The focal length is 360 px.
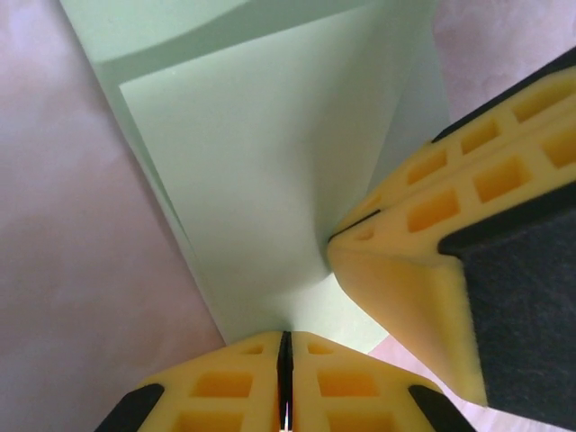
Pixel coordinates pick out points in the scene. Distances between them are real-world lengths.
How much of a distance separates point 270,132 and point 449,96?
71 mm

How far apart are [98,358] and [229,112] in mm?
58

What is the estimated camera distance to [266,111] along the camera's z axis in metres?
0.081

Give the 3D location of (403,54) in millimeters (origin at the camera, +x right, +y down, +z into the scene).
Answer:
(34, -46, 99)

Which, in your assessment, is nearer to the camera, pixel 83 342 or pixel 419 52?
pixel 83 342

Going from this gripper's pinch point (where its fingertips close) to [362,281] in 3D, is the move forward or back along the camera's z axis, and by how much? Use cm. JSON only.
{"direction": "back", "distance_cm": 1.7}

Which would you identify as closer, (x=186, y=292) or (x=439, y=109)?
(x=186, y=292)

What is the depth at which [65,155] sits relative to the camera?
0.064 meters

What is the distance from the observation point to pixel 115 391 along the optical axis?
0.243ft

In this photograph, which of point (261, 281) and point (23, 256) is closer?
point (23, 256)

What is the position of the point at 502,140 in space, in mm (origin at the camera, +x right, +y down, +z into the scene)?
(41, -15, 65)

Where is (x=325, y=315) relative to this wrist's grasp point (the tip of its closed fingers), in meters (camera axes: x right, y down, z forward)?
(0.011, -0.008, 0.004)

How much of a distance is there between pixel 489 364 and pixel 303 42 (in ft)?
0.250

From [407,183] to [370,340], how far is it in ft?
0.175

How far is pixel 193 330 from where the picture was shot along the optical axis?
0.266ft

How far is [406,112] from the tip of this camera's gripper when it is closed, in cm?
7.5

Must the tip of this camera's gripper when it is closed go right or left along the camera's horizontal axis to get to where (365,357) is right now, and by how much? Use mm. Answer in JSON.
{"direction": "right", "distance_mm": 17}

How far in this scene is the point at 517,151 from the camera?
0.191ft

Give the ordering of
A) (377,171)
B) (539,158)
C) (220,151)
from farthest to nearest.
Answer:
1. (377,171)
2. (220,151)
3. (539,158)

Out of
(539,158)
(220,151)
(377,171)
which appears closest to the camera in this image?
(539,158)

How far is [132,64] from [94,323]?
0.052m

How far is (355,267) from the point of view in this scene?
7.6 centimetres

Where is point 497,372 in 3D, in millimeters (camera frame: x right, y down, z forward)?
(36, 25, 58)

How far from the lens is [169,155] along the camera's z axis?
7.3cm

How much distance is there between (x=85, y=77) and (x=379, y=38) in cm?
7.2

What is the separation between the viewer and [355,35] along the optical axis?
90 millimetres

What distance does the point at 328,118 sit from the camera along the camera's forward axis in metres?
0.089
